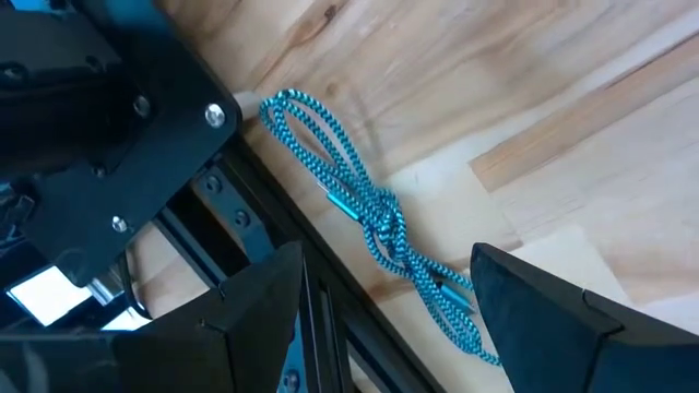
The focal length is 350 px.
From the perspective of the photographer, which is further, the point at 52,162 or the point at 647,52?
the point at 52,162

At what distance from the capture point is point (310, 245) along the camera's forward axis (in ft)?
0.619

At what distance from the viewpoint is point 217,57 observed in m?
0.166

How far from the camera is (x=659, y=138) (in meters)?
0.135

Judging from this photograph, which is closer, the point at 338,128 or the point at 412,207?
the point at 338,128

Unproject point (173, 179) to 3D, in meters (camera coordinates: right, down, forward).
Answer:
(-0.090, -0.010, 0.178)

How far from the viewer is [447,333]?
18.7 cm

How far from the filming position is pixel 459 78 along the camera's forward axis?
0.144 metres

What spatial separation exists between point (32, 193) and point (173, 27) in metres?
0.168

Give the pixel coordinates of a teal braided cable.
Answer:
[366, 213]

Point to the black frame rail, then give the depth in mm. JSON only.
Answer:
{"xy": [251, 236], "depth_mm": 175}

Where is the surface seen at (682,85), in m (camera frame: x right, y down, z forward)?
(0.119, -0.041, 0.126)

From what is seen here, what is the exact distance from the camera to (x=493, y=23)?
0.434ft

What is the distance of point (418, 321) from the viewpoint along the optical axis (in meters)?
0.210

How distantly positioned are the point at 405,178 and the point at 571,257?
3.44 inches

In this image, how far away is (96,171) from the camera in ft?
0.634

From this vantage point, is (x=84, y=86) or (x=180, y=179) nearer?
(x=84, y=86)

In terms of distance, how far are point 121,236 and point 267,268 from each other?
0.176 metres
